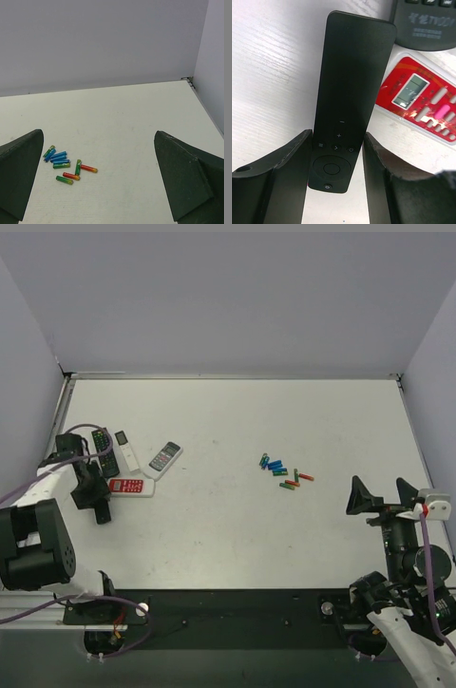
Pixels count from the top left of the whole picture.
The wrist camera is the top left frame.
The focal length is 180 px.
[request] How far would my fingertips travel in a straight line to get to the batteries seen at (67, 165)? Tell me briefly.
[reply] About 13.9 in from the batteries seen at (67, 165).
